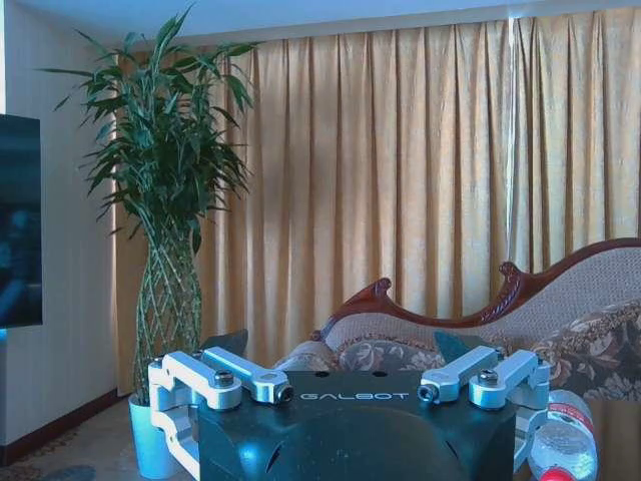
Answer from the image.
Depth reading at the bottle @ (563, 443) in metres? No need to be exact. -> 0.4 m
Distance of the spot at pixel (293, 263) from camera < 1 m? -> no
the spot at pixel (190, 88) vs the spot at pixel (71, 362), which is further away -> the spot at pixel (71, 362)
